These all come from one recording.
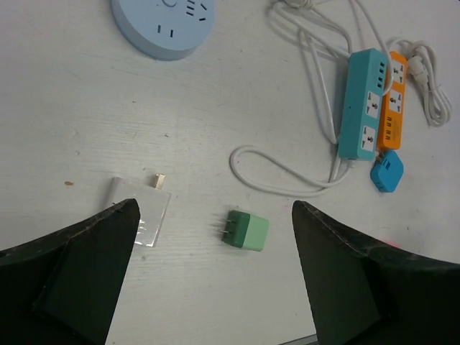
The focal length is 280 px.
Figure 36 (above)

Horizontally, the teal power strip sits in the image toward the right.
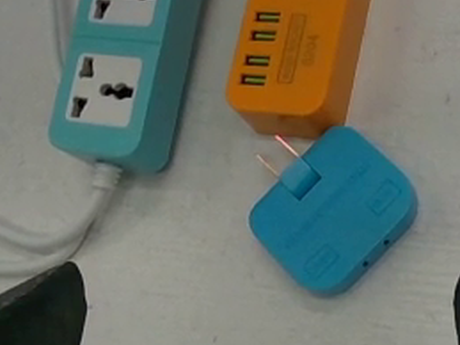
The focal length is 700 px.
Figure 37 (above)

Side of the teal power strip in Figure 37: left.
